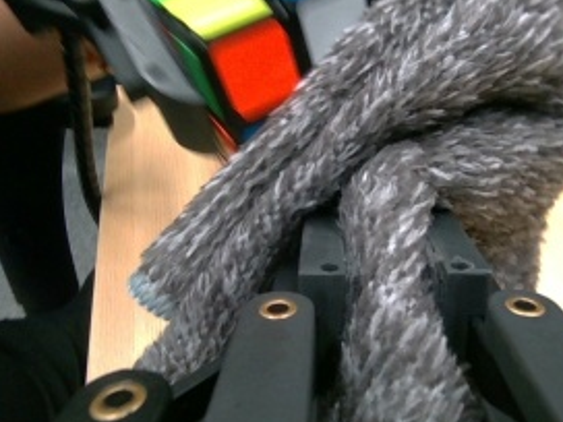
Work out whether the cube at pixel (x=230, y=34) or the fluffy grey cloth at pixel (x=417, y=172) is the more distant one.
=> cube
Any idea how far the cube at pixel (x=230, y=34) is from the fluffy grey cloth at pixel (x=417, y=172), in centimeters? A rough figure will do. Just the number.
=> 7
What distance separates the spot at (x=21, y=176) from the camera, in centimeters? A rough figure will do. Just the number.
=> 41
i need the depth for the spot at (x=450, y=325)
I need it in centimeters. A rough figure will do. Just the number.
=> 7
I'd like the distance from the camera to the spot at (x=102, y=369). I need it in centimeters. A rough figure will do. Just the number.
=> 23
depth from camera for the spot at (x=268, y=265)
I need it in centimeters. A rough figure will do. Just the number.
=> 9
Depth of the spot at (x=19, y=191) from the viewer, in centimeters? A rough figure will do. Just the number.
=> 41
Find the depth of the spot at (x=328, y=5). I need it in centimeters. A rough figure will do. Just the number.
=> 13
